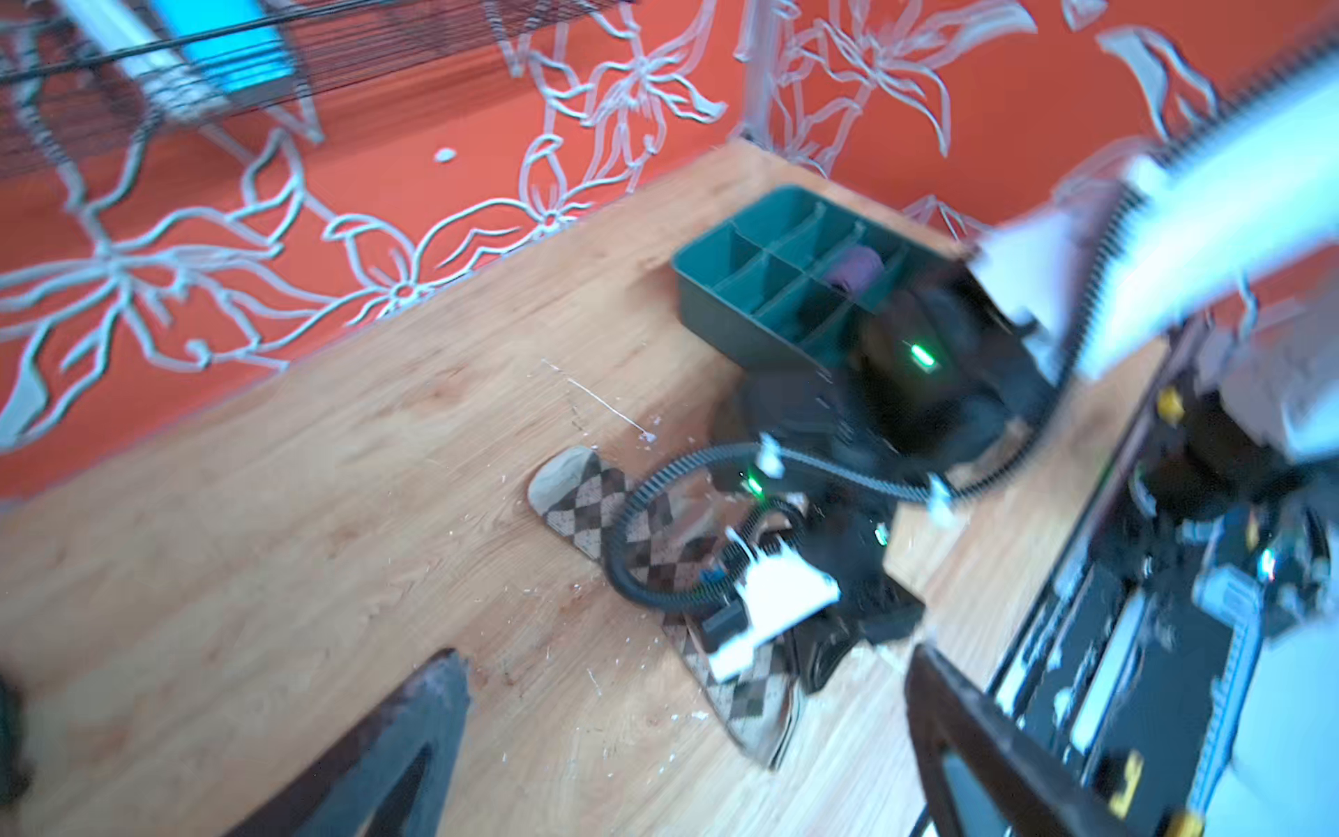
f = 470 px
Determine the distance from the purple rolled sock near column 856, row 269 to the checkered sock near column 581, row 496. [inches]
15.4 inches.
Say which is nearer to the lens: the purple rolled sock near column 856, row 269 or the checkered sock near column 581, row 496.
The checkered sock.
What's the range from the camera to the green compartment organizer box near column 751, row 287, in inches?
23.0 inches.
